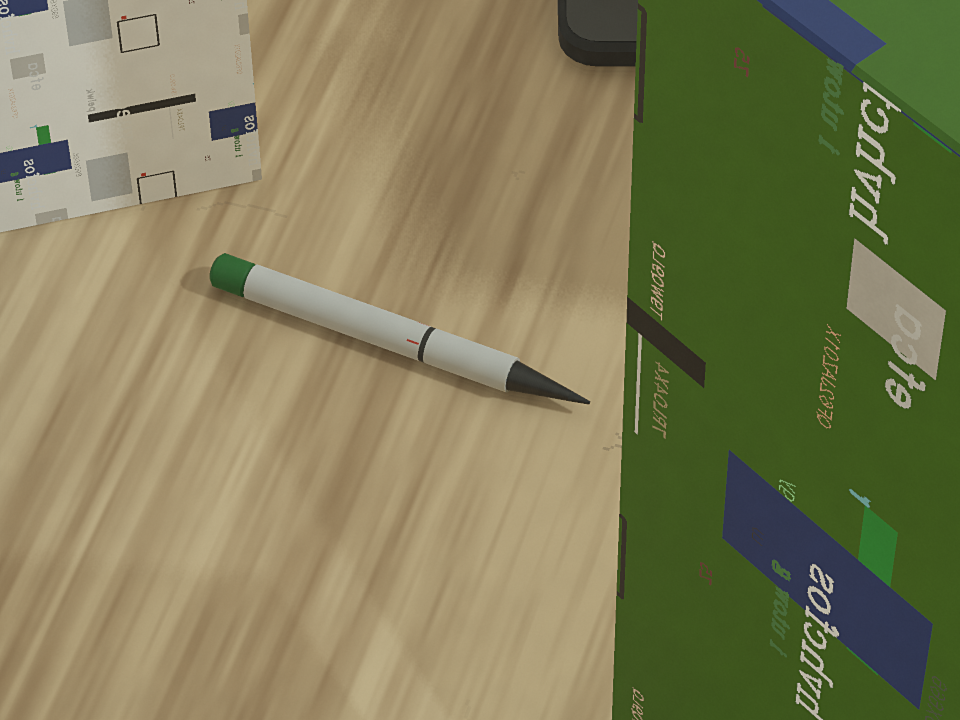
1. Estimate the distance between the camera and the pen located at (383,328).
It's 78.8 cm away.
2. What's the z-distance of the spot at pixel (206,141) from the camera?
The depth is 81.1 cm.
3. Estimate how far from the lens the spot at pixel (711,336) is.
That's 52.3 cm.
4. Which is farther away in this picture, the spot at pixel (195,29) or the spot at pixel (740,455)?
That's the spot at pixel (195,29).
